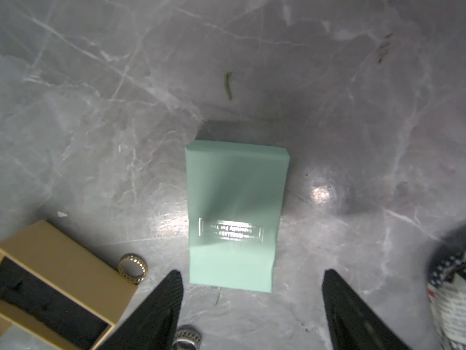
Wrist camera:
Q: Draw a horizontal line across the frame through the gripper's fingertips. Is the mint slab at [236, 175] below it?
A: No.
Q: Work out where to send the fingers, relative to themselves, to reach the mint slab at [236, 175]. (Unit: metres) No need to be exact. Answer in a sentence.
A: Shift 0.01 meters left, 0.04 meters up and 0.02 meters forward.
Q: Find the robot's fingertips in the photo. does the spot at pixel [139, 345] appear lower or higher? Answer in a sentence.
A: In the photo, the spot at pixel [139, 345] appears lower than the robot's fingertips.
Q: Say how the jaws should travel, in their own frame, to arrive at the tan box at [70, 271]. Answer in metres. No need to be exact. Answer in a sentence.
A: The fingertips will meet the tan box at [70, 271] after a gripper-frame move of 0.11 meters left, 0.02 meters down and 0.02 meters forward.
